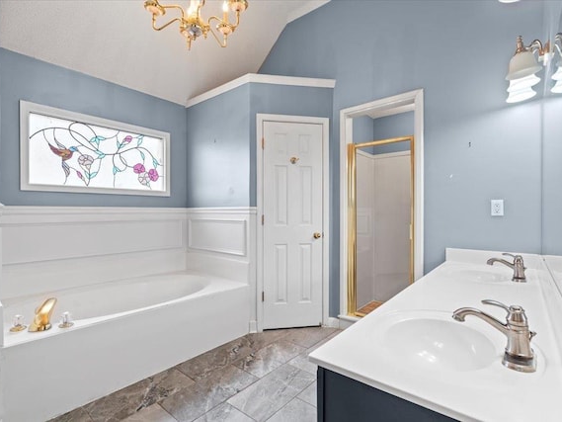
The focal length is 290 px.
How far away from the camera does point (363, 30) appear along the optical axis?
2676 mm

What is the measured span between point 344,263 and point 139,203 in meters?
2.17

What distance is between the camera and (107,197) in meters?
2.76

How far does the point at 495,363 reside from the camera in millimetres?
720

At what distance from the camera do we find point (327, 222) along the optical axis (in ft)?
9.40

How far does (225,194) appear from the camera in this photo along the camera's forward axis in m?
2.97

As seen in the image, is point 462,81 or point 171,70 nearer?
point 462,81

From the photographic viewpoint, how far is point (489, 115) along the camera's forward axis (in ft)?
6.65

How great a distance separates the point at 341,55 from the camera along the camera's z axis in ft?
9.27

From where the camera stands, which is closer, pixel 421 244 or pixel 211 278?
pixel 421 244

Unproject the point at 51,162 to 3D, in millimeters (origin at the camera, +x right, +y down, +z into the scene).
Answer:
(-1982, -419, 2441)

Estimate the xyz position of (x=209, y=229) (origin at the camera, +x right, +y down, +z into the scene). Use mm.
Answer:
(-773, 202, 3118)

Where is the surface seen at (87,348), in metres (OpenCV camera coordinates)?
(-1.16, 0.82, 1.70)

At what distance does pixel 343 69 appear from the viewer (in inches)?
111

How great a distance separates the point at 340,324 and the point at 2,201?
119 inches

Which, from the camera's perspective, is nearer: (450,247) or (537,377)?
(537,377)

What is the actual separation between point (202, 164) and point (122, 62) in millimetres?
1191

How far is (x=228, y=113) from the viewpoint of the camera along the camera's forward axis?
2.94 metres

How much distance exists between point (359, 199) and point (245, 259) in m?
1.37

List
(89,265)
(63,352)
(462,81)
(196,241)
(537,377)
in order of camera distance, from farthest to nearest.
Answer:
(196,241) → (89,265) → (462,81) → (63,352) → (537,377)

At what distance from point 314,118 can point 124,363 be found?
2.53m

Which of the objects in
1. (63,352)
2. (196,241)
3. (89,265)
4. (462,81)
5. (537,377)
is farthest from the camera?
(196,241)

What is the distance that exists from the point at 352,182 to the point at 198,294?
5.73ft
